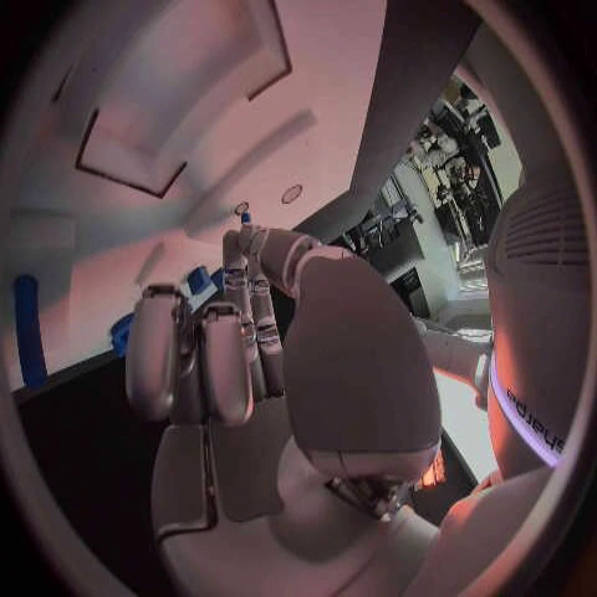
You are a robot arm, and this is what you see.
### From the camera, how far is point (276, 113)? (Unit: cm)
~6.9 cm

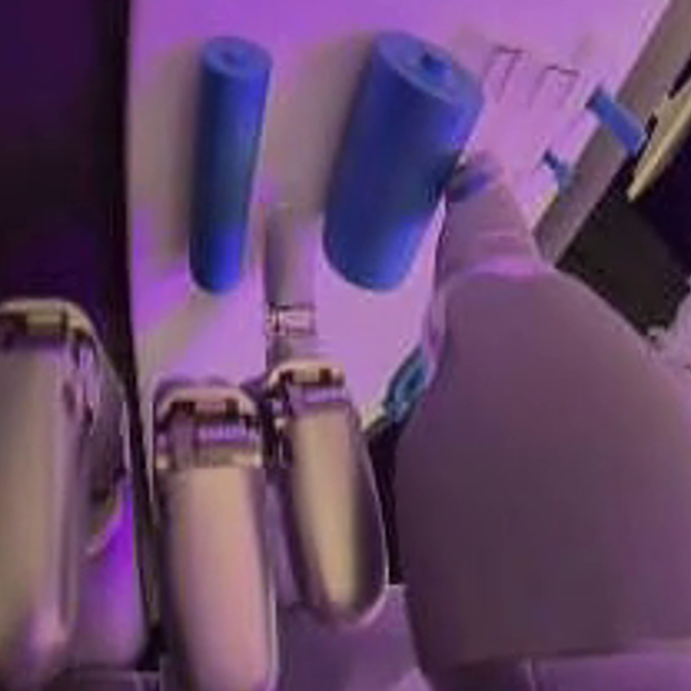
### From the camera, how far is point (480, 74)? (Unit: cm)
~13.9 cm

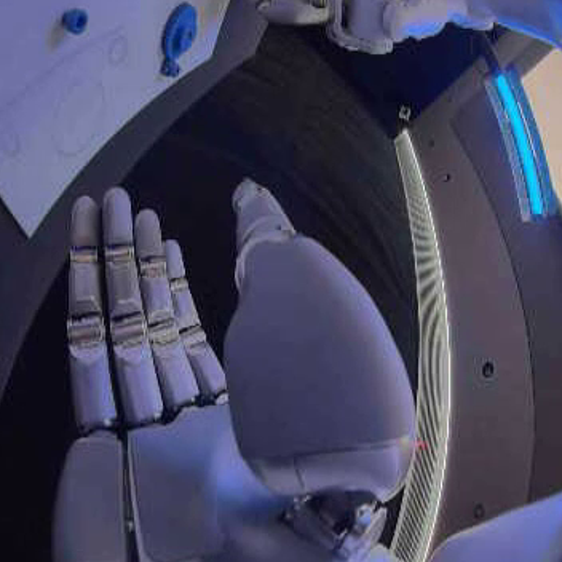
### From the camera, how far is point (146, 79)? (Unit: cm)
~17.9 cm

